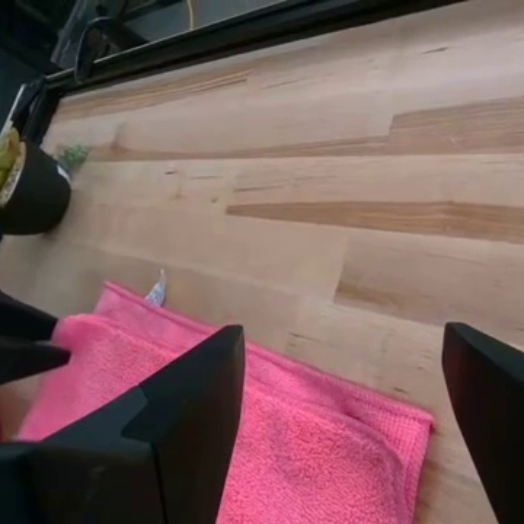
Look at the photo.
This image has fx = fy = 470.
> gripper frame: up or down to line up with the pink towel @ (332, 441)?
down
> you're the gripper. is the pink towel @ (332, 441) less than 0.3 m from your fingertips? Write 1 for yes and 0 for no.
1
